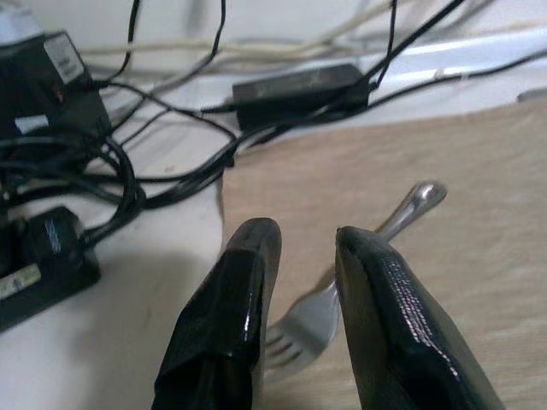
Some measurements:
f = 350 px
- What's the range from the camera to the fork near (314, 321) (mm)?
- 179mm
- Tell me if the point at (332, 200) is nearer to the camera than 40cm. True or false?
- true
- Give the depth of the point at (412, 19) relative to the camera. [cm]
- 35cm
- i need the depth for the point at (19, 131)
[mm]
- 301mm
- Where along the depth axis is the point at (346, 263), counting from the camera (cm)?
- 9cm
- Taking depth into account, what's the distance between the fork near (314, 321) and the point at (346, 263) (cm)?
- 10cm
